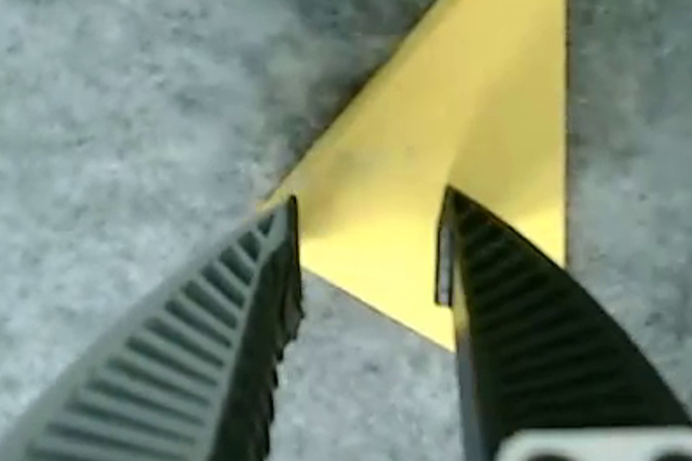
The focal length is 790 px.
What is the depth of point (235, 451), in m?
0.088
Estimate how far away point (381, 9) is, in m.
0.125
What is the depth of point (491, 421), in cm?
8.2
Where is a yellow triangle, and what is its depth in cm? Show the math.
Pixel: (466, 95)
Edge pixels: (397, 47), (564, 189)
Size in the image = √((564 − 397)² + (189 − 47)²) = 219 px
True size ≈ 3.9 cm
Depth = focal length × true size ÷ size in the image = 790 × 3.9 ÷ 219 = 14.1 cm
